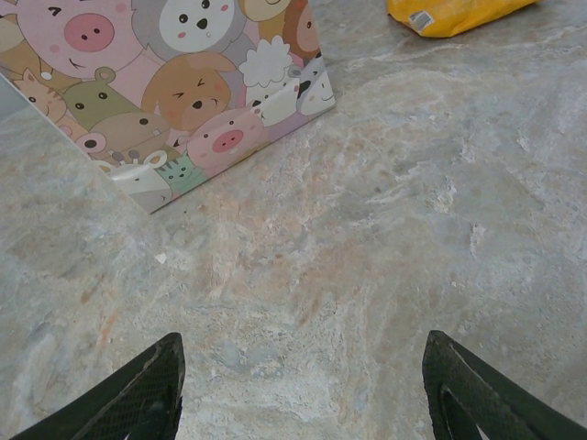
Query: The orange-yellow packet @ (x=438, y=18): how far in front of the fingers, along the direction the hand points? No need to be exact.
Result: 13 inches along the approach axis.
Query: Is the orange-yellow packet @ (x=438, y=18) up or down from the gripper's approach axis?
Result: Go up.
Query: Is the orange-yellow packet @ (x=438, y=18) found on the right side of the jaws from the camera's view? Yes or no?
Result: yes
